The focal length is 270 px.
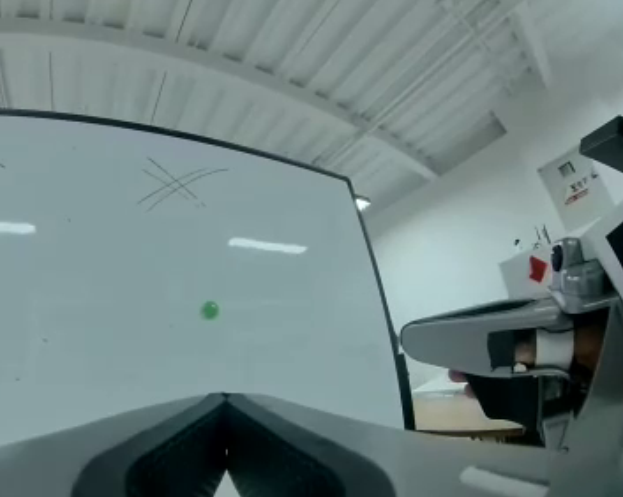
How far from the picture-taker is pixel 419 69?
212.7 cm

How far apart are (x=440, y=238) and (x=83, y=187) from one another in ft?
12.000

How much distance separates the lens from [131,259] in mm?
383

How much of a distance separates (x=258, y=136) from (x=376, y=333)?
2313 millimetres

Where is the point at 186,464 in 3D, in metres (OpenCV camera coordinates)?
(-0.036, 0.072, 0.065)

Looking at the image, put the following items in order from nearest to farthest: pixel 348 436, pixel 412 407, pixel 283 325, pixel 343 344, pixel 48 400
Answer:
pixel 348 436 < pixel 48 400 < pixel 283 325 < pixel 343 344 < pixel 412 407

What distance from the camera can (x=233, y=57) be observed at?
1.665 metres

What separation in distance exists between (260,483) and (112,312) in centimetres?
38.7

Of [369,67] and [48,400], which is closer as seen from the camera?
[48,400]

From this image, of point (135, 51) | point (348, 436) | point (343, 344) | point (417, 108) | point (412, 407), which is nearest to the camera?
point (348, 436)

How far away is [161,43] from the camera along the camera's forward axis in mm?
1288

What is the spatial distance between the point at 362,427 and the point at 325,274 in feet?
1.935

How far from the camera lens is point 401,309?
3.674m

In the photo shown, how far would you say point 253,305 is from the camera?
506 mm

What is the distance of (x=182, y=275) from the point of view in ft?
1.428

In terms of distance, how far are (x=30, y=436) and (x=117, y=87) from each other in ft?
7.407

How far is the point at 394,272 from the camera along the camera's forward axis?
383.1 centimetres

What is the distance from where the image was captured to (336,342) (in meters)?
0.607

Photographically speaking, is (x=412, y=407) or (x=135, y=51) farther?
(x=135, y=51)

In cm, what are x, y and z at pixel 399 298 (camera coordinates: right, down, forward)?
(122.0, 66.7, 371.9)

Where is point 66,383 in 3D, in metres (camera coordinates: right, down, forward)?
(-0.335, 0.195, 0.242)

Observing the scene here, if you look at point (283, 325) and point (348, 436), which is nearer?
point (348, 436)

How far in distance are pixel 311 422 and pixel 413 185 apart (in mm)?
3927
